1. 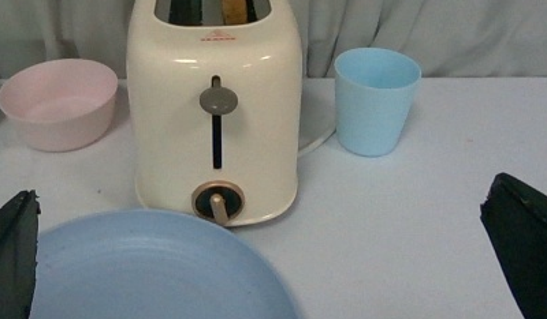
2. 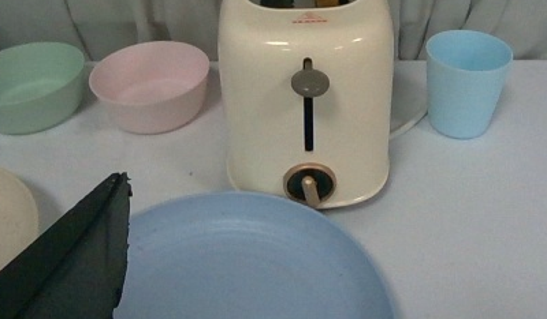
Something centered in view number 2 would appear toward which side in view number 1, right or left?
left

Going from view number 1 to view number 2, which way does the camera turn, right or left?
left

